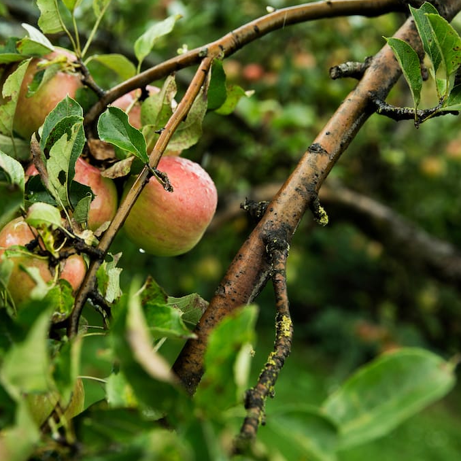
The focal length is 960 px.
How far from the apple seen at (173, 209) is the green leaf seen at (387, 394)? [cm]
24.7
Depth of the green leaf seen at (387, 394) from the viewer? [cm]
46.3
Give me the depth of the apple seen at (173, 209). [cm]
67.1
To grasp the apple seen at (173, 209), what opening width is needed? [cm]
7.2
